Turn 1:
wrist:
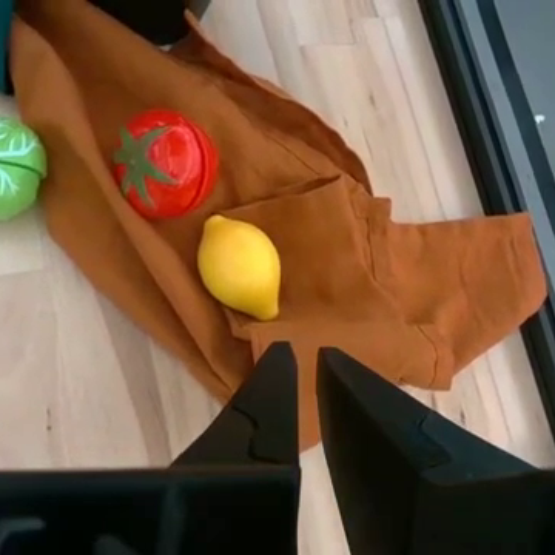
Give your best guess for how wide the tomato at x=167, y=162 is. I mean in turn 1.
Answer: approx. 51 millimetres
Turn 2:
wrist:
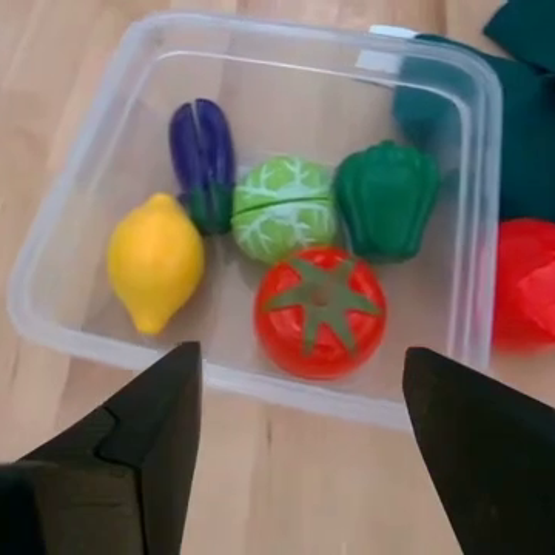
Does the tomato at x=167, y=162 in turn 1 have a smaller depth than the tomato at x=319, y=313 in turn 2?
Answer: no
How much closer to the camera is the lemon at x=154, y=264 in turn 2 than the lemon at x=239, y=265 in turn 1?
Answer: 45 millimetres
